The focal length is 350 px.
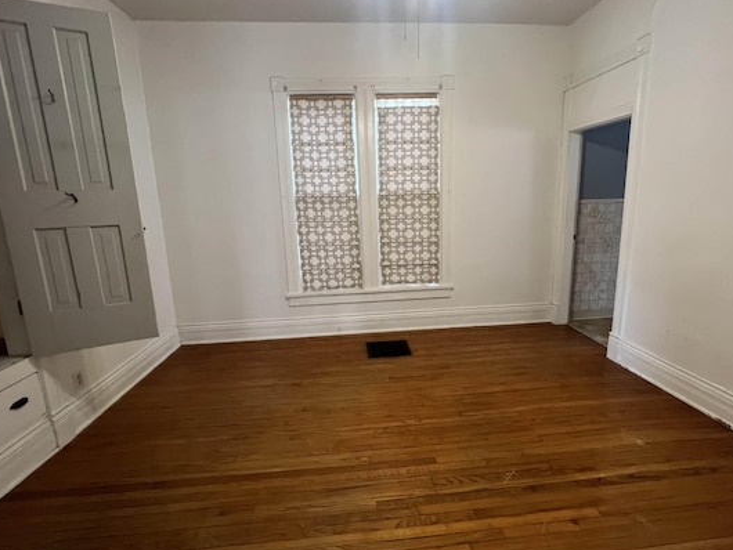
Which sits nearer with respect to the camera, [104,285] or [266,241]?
[104,285]

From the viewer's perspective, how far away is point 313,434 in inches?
83.7

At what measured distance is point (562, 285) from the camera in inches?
143

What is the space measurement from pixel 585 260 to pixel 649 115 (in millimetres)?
1629

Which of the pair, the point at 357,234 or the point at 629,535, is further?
the point at 357,234

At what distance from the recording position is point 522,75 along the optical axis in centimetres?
329

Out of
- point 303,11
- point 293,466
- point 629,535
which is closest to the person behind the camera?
point 629,535

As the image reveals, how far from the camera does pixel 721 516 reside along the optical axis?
1.44m

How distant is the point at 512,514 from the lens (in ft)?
4.95

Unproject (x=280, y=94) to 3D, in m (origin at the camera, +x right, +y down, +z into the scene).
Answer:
(-0.78, -1.66, 3.19)

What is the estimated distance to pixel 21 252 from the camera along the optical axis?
1.89 m

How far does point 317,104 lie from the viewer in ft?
10.7

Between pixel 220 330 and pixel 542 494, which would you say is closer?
pixel 542 494

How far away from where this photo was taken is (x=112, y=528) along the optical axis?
1565mm

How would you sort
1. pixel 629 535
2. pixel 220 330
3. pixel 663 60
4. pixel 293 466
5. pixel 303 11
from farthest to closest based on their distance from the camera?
pixel 220 330 → pixel 303 11 → pixel 663 60 → pixel 293 466 → pixel 629 535

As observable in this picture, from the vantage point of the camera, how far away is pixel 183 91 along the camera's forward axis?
3.15 metres

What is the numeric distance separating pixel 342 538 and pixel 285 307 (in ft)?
7.84

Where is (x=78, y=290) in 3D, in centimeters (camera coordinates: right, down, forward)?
(-162, 9, 202)

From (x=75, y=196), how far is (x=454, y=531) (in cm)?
249

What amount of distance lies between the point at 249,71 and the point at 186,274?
78.5 inches

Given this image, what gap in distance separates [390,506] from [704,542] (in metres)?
1.25

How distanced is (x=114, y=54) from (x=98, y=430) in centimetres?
223

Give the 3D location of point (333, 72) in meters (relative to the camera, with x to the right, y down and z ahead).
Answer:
(-0.29, -1.88, 3.20)
